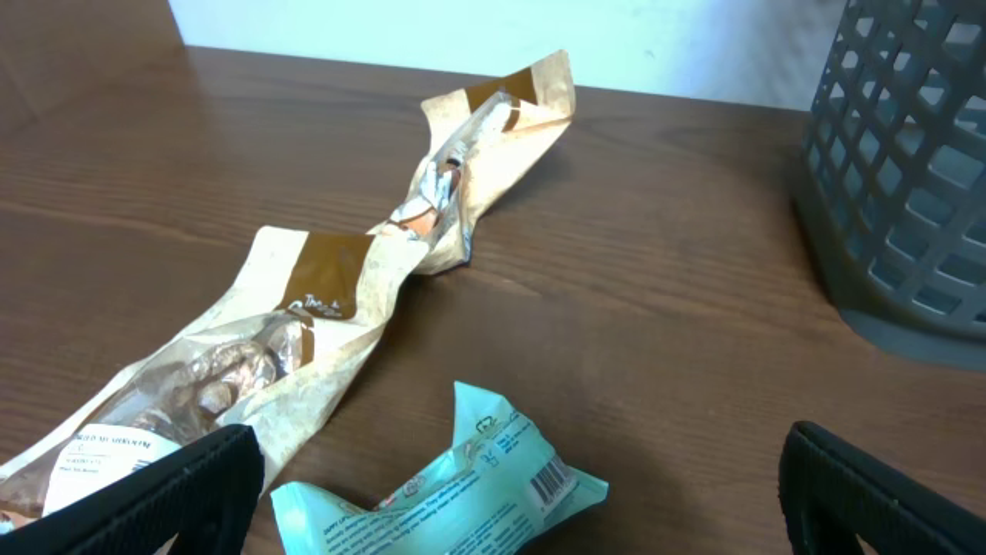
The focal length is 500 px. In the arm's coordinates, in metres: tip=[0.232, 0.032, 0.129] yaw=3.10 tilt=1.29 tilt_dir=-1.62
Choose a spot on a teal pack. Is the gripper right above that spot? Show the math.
Teal pack: at (498, 491)
Spot straight below the gripper: below the image
Error right in the image ≈ 0.005 m
Error up in the image ≈ 0.038 m
Image right, in the arm's axes = (cos(yaw), sin(yaw)) = (cos(3.10), sin(3.10)) = (-0.999, 0.042)
Image up, in the arm's axes = (-sin(yaw), cos(yaw)) = (-0.042, -0.999)
Move = error right × image right + error up × image up = 0.005 × (-0.999, 0.042) + 0.038 × (-0.042, -0.999) = (-0.007, -0.038) m
Goal = tip + move = (0.232, 0.032) + (-0.007, -0.038) = (0.225, -0.006) m
Length of the move = √((-0.007)² + (-0.038)²) = 0.039 m
Lined up (within 0.02 m)? 0.039 ≥ 0.02, so no
